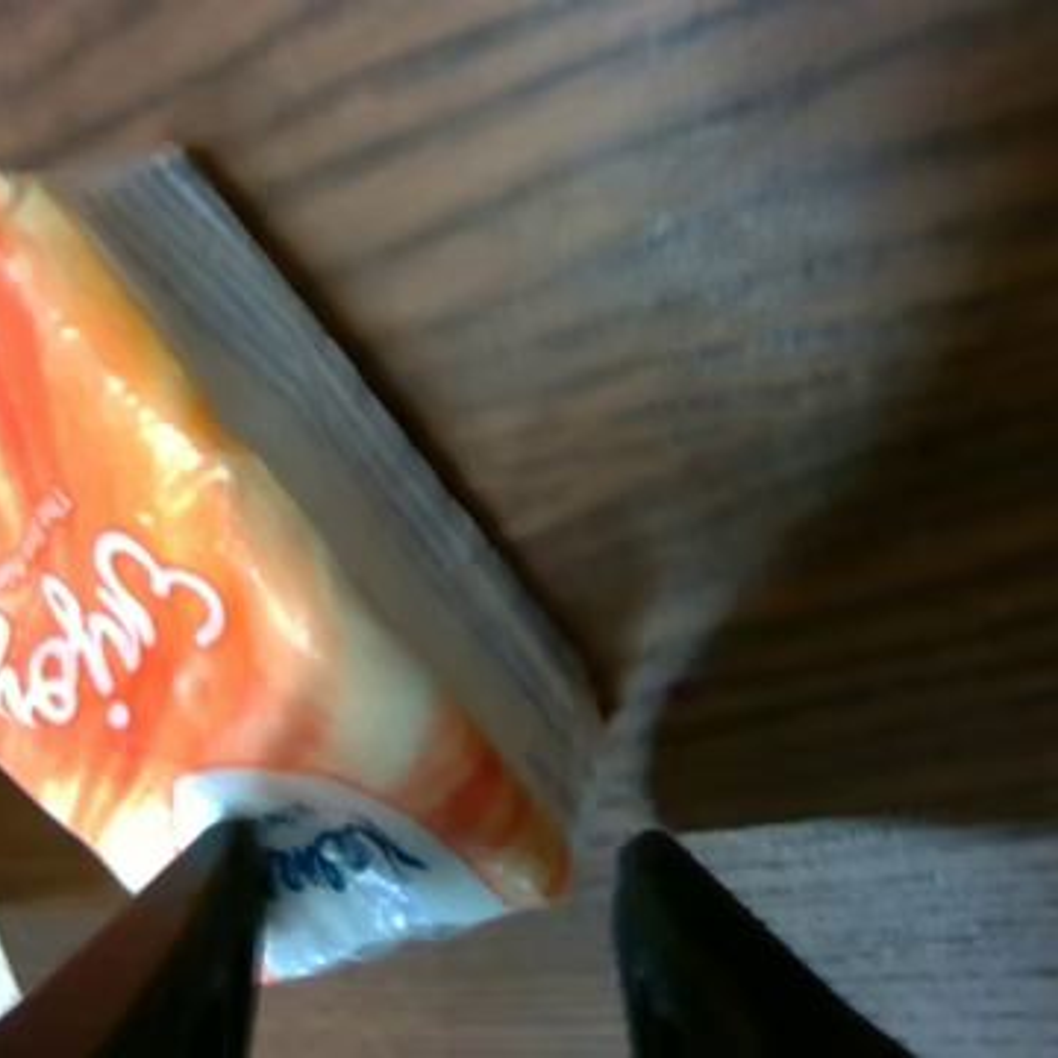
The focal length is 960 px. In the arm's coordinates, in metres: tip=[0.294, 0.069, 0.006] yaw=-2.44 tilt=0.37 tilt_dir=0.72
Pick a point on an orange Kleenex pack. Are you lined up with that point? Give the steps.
Orange Kleenex pack: at (183, 583)
Spot straight below the gripper: (445, 875)
Gap right in the picture ≈ -0.021 m
Gap up in the picture ≈ 0.033 m
Picture right, in the arm's axes = (cos(yaw), sin(yaw)) = (cos(-2.44), sin(-2.44)) = (-0.764, -0.645)
Picture up, in the arm's axes = (-sin(yaw), cos(yaw)) = (0.645, -0.764)
Move = gap right × picture right + gap up × picture up = -0.021 × (-0.764, -0.645) + 0.033 × (0.645, -0.764) = (0.037, -0.012) m
Target = tip + move = (0.294, 0.069) + (0.037, -0.012) = (0.331, 0.057) m
Length of the move = √(0.037² + (-0.012)²) = 0.039 m
Lined up (within 0.02 m)? 0.039 ≥ 0.02, so no
